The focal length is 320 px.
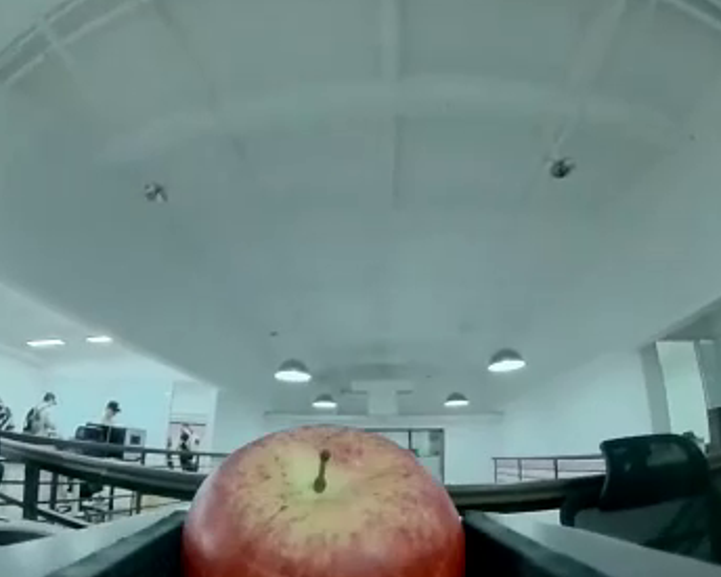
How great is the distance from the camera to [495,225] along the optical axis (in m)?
3.64

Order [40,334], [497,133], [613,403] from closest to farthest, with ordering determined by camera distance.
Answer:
[497,133] → [613,403] → [40,334]

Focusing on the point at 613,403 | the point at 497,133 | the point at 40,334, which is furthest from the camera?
the point at 40,334

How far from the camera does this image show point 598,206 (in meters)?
3.23

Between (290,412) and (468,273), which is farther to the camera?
(290,412)

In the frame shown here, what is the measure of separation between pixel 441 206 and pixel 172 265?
3.27m

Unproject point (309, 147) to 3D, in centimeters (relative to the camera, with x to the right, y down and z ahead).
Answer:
(-44.2, -128.3, 283.6)

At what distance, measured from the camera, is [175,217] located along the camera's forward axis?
334.8 centimetres

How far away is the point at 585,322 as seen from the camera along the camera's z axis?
12.703 ft

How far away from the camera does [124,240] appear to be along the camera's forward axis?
299.3 cm

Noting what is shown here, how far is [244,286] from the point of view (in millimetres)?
4581

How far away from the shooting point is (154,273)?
343.9cm

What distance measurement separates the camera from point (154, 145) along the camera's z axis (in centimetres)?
255.3

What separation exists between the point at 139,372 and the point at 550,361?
24.620ft

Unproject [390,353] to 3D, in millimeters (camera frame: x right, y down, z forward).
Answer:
(632, 1305, 6362)

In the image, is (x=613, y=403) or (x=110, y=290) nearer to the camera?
(x=110, y=290)

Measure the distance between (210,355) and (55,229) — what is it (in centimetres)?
298.4

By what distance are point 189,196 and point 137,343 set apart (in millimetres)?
1882

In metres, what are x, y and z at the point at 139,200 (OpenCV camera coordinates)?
(-2.371, -1.069, 3.051)

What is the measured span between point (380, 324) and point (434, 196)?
269.7 centimetres

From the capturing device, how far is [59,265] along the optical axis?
229.5cm

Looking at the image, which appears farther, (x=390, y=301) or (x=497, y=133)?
(x=390, y=301)

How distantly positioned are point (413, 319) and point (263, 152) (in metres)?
3.60
